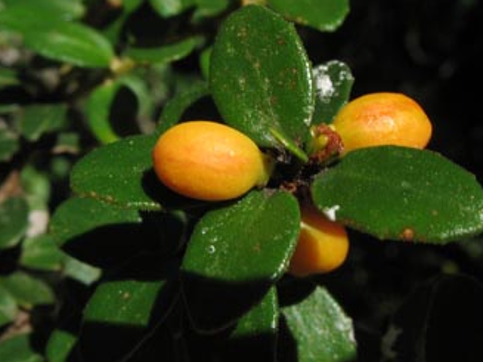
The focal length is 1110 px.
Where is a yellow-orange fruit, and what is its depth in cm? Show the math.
Location: (209, 161)
Edge pixels: (152, 152), (269, 170)
Apparent span = √((269 − 152)² + (170 − 152)²) = 118 px
Physical span ≈ 1.3 cm
Depth = focal length × physical span ÷ apparent span = 1110 × 1.3 ÷ 118 = 12.2 cm
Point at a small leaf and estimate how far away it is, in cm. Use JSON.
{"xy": [403, 195], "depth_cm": 11.7}
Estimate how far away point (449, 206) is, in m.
0.116
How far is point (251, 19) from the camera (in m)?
0.128
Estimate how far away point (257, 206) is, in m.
0.122
